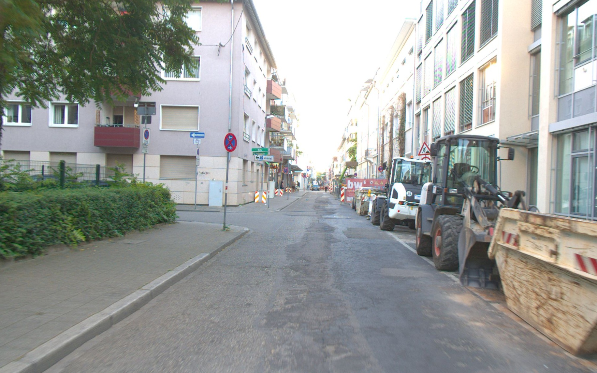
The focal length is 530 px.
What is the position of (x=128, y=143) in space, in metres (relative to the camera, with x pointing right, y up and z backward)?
(-9.63, 2.31, -29.89)

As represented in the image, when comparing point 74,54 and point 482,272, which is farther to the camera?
point 74,54

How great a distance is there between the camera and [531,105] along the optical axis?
780 inches

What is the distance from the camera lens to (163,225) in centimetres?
1569

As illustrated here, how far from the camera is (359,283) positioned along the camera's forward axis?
779 centimetres

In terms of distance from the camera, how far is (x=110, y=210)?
12243mm

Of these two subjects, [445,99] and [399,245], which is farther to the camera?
[445,99]

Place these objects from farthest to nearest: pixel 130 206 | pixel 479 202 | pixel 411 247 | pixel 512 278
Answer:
pixel 130 206
pixel 411 247
pixel 479 202
pixel 512 278

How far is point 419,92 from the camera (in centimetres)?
3685

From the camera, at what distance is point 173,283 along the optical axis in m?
7.88

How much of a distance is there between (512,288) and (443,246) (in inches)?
119

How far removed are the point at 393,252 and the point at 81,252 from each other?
6.28 metres

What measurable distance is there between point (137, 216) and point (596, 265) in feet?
39.7

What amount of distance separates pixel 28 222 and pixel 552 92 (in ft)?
46.4

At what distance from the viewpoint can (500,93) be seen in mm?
19883

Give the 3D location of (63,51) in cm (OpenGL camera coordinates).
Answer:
(-632, 345, -1415)

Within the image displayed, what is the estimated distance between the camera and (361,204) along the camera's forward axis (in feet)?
87.2

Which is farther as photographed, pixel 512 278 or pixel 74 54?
pixel 74 54

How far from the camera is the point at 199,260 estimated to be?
1008 cm

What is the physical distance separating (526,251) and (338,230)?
999 centimetres

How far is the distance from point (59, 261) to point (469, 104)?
20571 millimetres

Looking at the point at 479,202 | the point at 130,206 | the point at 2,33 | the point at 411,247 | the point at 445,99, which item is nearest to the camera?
the point at 2,33

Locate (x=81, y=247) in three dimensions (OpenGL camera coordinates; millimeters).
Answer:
(-4217, -1128, -10264)
